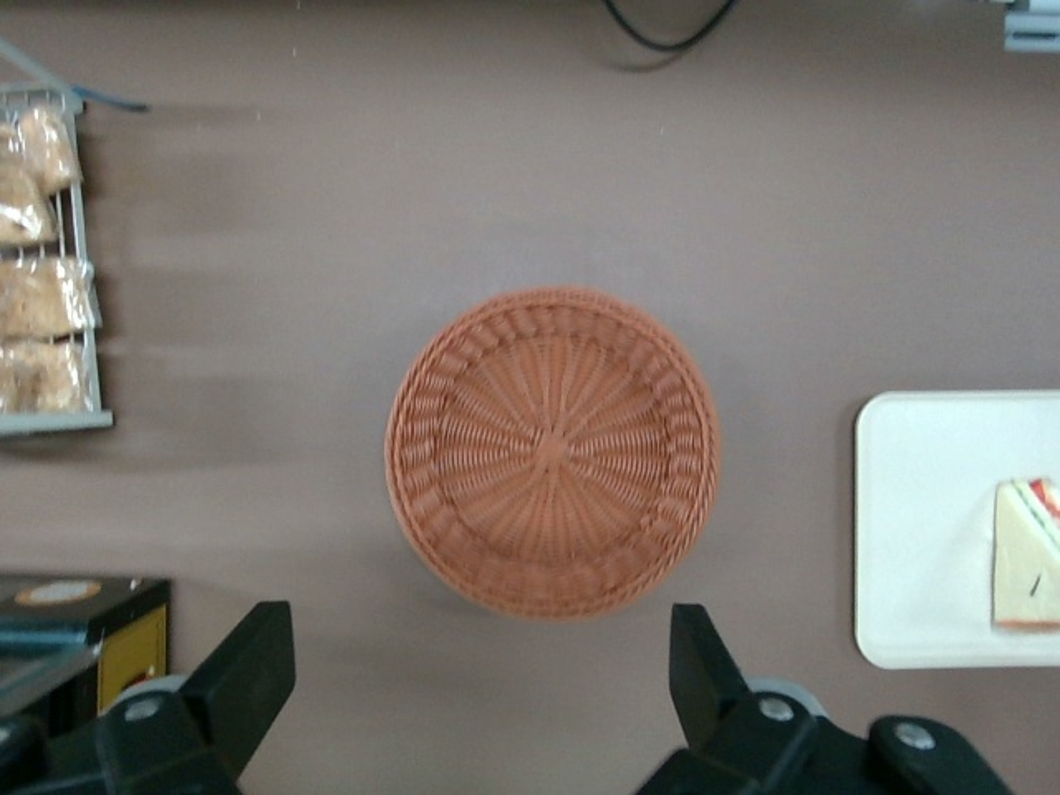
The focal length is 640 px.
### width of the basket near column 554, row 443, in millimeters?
Probably around 291 mm.

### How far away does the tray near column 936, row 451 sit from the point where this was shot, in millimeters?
Somewhere near 619 mm.

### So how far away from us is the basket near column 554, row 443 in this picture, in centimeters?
Close to 60.3 cm.

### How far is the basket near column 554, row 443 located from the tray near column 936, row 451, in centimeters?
I'd say 37.2 cm.

